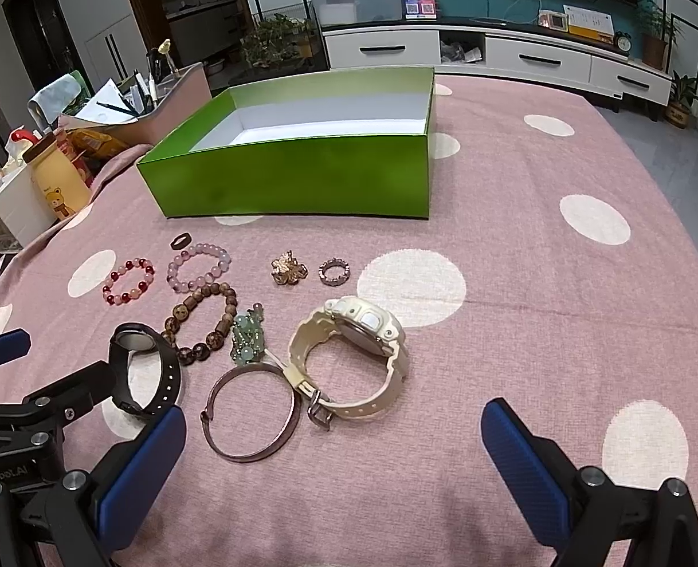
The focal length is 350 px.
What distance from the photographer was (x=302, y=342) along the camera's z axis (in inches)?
7.97

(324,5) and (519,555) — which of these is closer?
(519,555)

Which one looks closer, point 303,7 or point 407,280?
point 407,280

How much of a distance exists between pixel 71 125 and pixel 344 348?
0.590m

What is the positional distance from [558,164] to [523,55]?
165.6 centimetres

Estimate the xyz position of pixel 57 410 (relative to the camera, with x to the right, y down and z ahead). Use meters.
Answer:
(-0.113, 0.048, 0.095)

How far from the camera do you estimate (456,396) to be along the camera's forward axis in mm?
179

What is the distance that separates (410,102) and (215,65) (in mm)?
3510

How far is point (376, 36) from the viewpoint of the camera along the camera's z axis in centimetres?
150.1

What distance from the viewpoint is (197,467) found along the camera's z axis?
0.552 ft

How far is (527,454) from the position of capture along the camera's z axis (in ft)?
0.253

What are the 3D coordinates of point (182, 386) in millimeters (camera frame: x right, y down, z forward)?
(-109, 67, 206)

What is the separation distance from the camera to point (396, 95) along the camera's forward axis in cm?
38.5

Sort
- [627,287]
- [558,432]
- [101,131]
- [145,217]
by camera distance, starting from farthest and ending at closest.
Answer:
[101,131]
[145,217]
[627,287]
[558,432]

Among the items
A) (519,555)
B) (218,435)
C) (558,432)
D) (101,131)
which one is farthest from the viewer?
(101,131)

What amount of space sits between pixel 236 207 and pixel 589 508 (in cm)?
32.9

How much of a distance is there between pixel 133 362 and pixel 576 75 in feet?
7.055

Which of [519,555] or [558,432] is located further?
[558,432]

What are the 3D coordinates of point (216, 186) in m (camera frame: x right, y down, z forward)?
(-0.119, -0.089, 0.297)

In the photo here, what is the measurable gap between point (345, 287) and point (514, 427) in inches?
6.53

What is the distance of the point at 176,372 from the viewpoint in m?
0.196

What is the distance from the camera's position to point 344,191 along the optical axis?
0.274 metres

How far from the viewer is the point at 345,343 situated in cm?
21.2
